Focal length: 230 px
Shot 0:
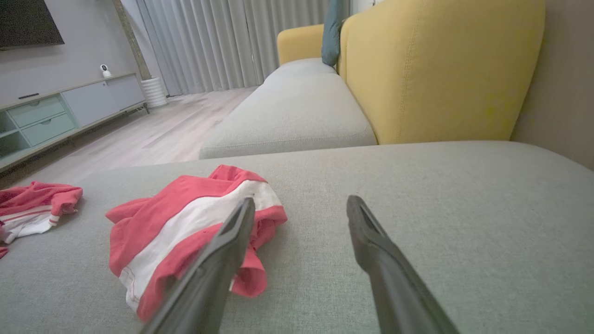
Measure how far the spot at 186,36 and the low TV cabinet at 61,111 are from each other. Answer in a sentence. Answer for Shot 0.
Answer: A string stretched from the spot at 186,36 to the low TV cabinet at 61,111 would measure 2.21 metres.
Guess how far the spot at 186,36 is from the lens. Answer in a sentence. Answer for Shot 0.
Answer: The camera is separated from the spot at 186,36 by 3.34 metres.
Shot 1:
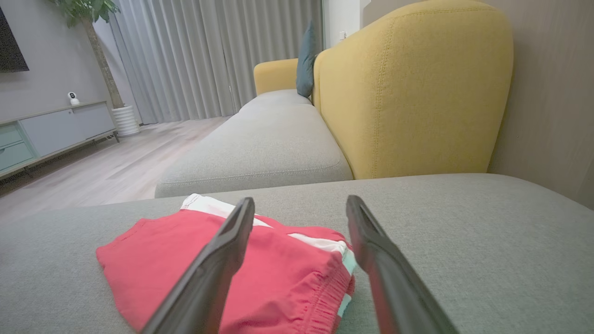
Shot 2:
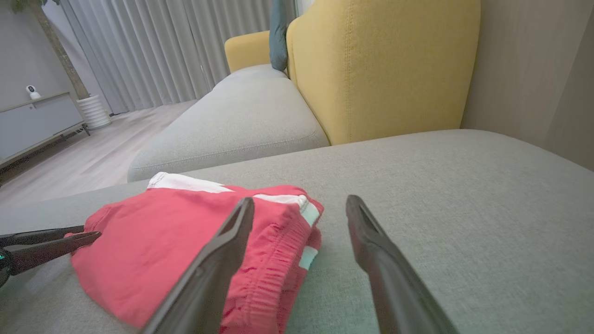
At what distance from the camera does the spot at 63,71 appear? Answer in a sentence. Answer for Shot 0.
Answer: The depth of the spot at 63,71 is 2.16 metres.
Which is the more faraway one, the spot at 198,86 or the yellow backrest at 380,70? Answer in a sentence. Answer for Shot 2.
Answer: Between the spot at 198,86 and the yellow backrest at 380,70, the object deeper in the scene is the spot at 198,86.
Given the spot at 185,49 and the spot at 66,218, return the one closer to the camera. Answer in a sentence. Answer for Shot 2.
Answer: When the spot at 185,49 and the spot at 66,218 are compared by distance to the camera, the closer is the spot at 66,218.
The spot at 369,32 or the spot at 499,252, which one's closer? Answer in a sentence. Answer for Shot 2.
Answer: For the spot at 499,252 versus the spot at 369,32, closer to the camera is the spot at 499,252.
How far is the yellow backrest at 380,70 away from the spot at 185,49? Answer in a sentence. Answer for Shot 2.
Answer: The actual distance between the yellow backrest at 380,70 and the spot at 185,49 is close to 3.61 metres.
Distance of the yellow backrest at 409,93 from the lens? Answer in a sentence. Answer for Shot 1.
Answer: The camera is separated from the yellow backrest at 409,93 by 0.46 metres.
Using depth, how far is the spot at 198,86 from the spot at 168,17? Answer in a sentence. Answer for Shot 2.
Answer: The segment joining the spot at 198,86 and the spot at 168,17 has a length of 0.90 metres.
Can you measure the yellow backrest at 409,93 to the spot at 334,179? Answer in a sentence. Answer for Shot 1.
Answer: The distance separating the yellow backrest at 409,93 and the spot at 334,179 is roughly 0.26 metres.
